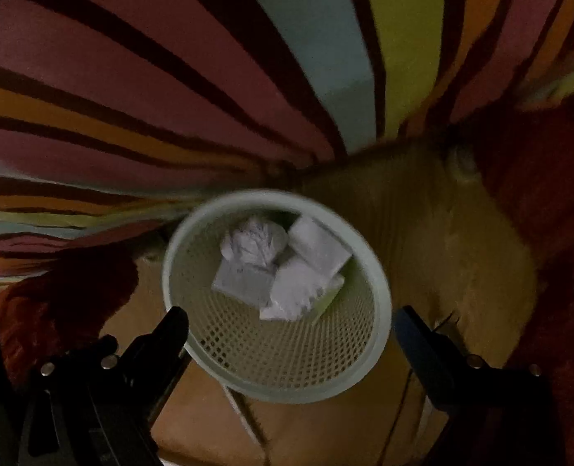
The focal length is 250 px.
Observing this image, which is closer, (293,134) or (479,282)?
(293,134)

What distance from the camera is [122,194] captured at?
161 mm

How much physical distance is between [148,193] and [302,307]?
0.24m

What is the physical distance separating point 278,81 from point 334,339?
12.17 inches

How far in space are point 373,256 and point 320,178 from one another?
0.820 feet

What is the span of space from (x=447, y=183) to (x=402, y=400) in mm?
499

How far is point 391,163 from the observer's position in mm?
397

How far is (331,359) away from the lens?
0.28 m

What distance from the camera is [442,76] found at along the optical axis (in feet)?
0.35

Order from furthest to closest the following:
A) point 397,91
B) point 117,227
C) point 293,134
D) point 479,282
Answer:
point 479,282, point 117,227, point 293,134, point 397,91

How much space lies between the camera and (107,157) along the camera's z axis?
10.8 cm

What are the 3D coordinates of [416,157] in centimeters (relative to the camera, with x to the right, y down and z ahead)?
(22.4, -13.3, 38.4)

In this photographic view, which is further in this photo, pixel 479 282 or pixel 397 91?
pixel 479 282

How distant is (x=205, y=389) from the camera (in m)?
0.60

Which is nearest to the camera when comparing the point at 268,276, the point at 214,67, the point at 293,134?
the point at 214,67

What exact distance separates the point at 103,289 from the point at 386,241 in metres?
0.48

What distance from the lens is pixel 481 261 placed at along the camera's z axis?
381 millimetres

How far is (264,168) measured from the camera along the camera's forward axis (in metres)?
0.24

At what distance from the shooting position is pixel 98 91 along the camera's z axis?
0.06 m

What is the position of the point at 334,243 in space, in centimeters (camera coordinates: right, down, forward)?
(6.2, 1.4, 32.8)

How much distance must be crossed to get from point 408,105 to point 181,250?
254 millimetres

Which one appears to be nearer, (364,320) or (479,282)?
(364,320)

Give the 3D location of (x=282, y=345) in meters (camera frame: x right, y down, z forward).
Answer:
(-0.007, 0.166, 0.347)
